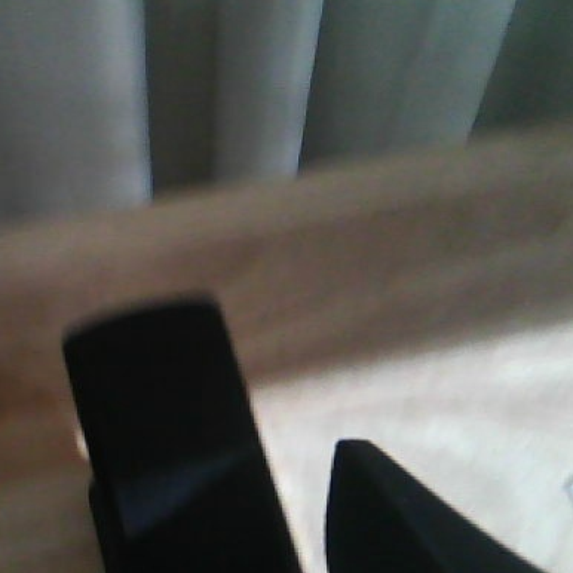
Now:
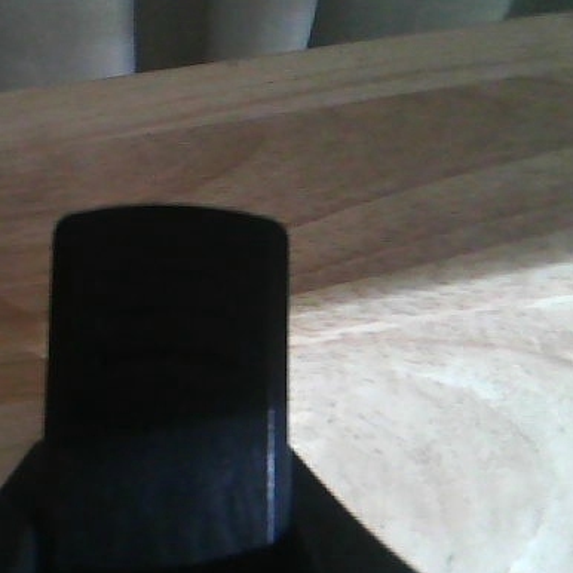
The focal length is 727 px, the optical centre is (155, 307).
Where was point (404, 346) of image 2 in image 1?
[390, 412]
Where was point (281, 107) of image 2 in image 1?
[277, 224]
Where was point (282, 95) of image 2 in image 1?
[278, 215]
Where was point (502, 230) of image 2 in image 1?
[467, 314]
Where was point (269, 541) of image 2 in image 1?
moved
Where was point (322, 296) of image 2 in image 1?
[320, 374]
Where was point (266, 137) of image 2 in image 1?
[266, 248]
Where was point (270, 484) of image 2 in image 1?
moved
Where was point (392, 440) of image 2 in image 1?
hidden
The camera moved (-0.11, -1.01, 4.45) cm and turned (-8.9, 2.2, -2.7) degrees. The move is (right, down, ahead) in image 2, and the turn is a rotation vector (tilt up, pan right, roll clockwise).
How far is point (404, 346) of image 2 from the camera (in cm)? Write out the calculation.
Match in image 1: (390, 412)
Lens distortion: small
With the camera's turn undone = (390, 412) rotated by (8.9, -2.2, 2.7) degrees = (355, 308)
Shift in x = 355 - 404 = -49 px
Pixels from centre = 355 - 155 = 200 px
Depth = (focal length * move right - pixels from centre * move ahead) / shift = (727 * (-0.11) - 200 * 4.45) / (-49) = (-79.97 - 890) / (-49) = -969.97 / (-49) = 19.8 cm
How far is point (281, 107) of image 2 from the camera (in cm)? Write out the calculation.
Match in image 1: (277, 224)
Lens distortion: small
With the camera's turn undone = (277, 224) rotated by (8.9, -2.2, 2.7) degrees = (258, 113)
Shift in x = 258 - 281 = -23 px
Pixels from centre = 258 - 155 = 103 px
Depth = (focal length * move right - pixels from centre * move ahead) / shift = (727 * (-0.11) - 103 * 4.45) / (-23) = (-79.97 - 458.35) / (-23) = -538.32 / (-23) = 23.4 cm
